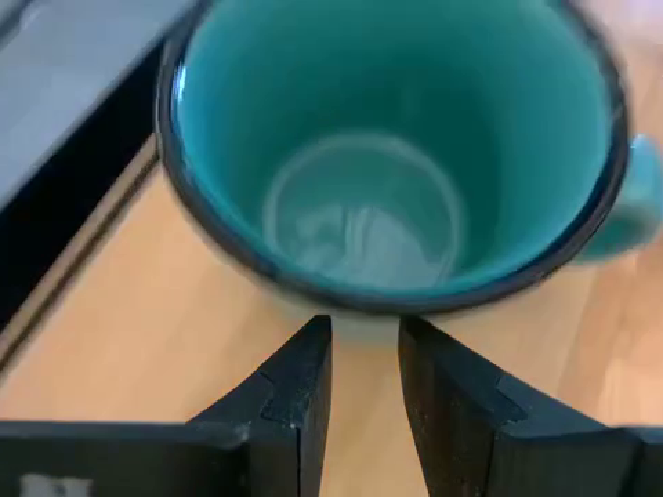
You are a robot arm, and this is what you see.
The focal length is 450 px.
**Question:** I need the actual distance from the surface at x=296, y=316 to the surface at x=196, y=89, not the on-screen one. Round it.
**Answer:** That's roughly 10 centimetres.

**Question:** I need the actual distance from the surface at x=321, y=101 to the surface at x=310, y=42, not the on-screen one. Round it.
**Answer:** That's roughly 2 centimetres.

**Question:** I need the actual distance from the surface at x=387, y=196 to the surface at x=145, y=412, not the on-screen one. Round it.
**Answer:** That's roughly 12 centimetres.

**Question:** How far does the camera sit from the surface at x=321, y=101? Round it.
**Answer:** Looks like 15 centimetres.

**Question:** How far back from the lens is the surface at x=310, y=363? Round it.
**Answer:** Looks like 8 centimetres.

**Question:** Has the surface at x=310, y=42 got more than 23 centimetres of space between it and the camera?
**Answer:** no

